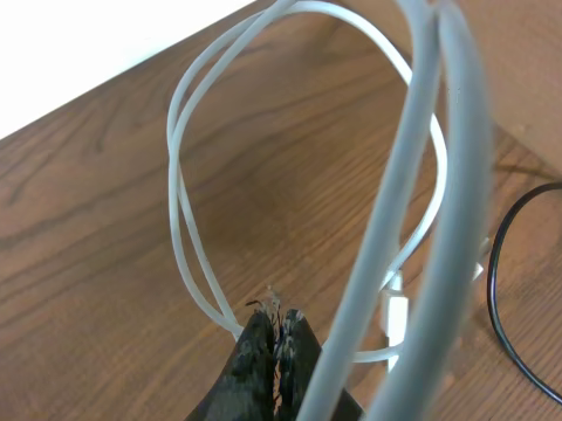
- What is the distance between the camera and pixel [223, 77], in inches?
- 13.3 in.
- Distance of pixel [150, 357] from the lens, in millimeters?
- 241 mm.
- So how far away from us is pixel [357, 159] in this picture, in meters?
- 0.306 m.
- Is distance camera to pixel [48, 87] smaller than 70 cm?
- Yes.
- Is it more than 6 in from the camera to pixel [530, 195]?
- Yes.
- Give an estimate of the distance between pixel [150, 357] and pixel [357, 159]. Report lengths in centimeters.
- 20.9 cm.
